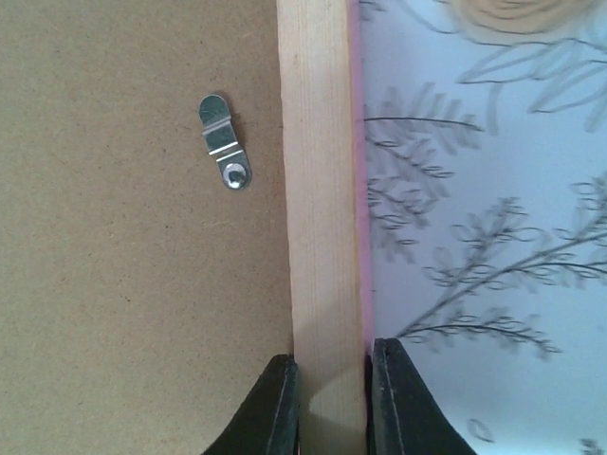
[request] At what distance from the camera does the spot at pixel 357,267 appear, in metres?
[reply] About 0.085 metres.
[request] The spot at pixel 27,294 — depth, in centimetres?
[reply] About 12.6 centimetres.
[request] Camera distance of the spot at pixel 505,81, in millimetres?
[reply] About 92 millimetres.
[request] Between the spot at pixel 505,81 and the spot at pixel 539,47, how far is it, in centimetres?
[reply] About 1.0 centimetres.
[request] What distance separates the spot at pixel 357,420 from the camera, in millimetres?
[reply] About 84 millimetres.
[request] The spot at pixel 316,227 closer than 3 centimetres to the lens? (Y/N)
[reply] N.
